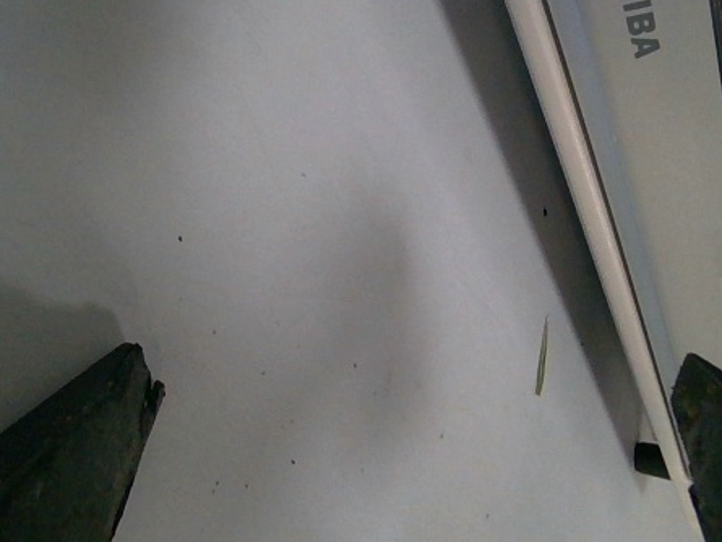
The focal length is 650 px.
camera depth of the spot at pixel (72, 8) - 92 mm
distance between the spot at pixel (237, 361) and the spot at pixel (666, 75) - 124 mm
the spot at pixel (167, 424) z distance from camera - 105 mm
